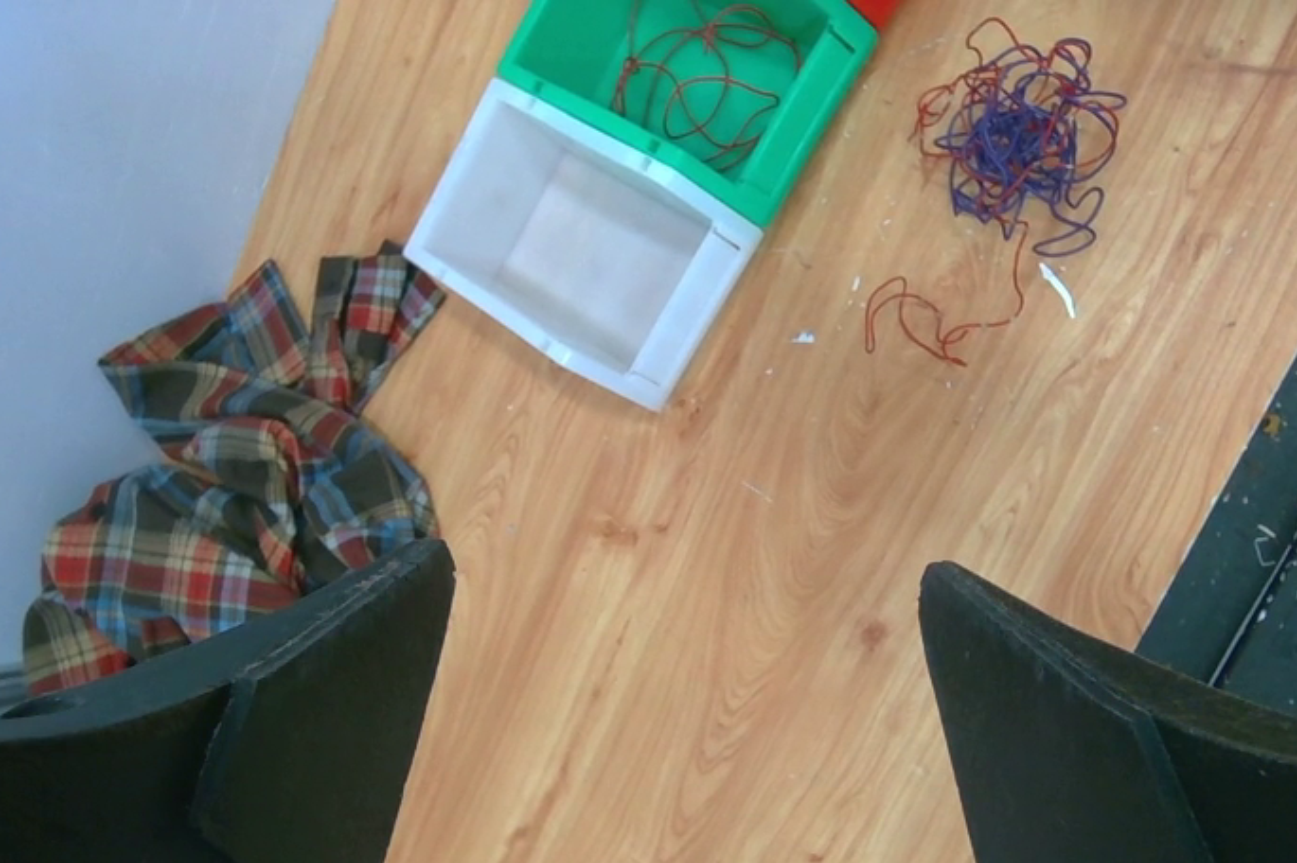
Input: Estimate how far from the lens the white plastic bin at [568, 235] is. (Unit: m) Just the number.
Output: 0.545
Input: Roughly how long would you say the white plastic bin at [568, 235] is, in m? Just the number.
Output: 0.186
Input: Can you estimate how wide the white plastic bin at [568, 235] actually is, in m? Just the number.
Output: 0.118
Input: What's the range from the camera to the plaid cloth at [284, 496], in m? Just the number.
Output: 0.584
